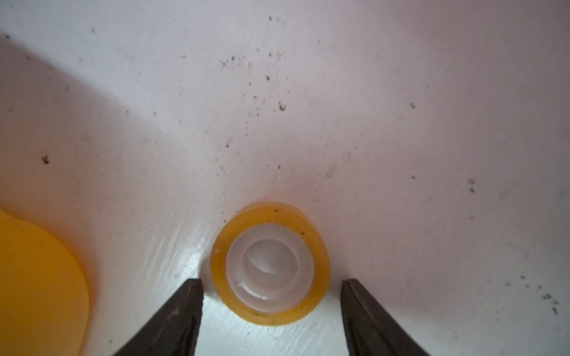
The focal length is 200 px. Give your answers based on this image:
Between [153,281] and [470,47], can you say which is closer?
[470,47]

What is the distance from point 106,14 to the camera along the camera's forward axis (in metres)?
0.081

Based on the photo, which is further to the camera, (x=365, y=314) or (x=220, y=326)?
(x=220, y=326)

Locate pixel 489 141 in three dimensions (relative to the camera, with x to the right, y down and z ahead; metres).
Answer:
(0.090, -0.014, 0.084)

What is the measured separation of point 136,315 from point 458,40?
0.621 ft

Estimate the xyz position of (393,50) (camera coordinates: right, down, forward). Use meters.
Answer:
(0.047, -0.048, 0.081)

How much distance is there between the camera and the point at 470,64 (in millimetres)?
80

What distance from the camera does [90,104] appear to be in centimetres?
8.7

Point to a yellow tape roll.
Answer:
(269, 262)

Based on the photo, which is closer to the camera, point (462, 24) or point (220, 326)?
point (462, 24)

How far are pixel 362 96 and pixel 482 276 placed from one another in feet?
0.314

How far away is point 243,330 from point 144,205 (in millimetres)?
77

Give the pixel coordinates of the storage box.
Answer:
(37,277)

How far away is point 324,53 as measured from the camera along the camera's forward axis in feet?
0.269

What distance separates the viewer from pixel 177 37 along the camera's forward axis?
0.269ft

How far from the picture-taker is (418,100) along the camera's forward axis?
8.3 cm

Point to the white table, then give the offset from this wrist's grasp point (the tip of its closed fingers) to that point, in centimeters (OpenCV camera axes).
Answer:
(308, 92), offset (1.2, -8.4, -1.1)

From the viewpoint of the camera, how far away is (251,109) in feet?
0.281

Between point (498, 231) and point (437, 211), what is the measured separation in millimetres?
28

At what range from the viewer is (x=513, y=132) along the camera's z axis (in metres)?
0.083
